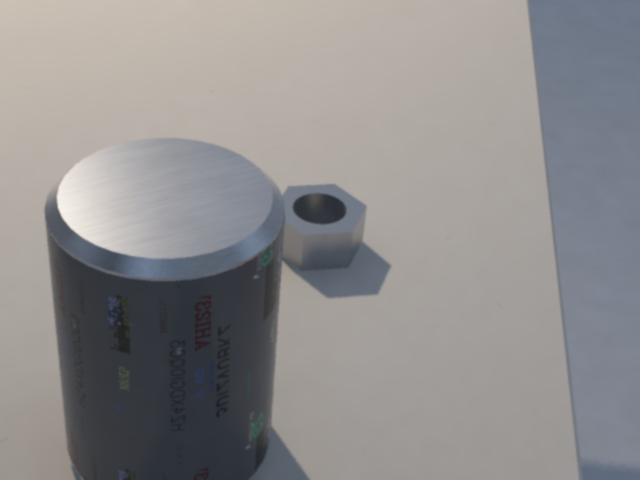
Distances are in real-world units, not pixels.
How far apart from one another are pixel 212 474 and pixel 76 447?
0.048 metres

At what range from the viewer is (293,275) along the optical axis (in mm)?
482

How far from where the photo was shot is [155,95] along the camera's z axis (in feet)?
1.980

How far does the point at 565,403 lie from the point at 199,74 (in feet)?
1.002

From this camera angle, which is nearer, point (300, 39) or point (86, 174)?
point (86, 174)

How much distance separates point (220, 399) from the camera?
343mm

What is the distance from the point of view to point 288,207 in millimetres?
489

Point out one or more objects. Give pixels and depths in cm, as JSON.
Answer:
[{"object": "nut", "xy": [322, 239], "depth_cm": 47.7}]

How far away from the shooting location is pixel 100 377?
0.335 metres

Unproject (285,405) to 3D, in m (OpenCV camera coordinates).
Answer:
(-0.013, 0.064, 0.417)

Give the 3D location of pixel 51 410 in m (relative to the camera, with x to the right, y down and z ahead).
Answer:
(-0.101, 0.064, 0.406)

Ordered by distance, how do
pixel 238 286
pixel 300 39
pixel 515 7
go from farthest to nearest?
pixel 515 7, pixel 300 39, pixel 238 286

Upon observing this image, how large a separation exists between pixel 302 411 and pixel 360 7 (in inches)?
14.81

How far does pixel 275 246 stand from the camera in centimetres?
32.9

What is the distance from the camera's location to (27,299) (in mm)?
456

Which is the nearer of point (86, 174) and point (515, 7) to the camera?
point (86, 174)

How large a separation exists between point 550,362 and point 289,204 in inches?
5.34

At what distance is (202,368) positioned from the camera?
331mm
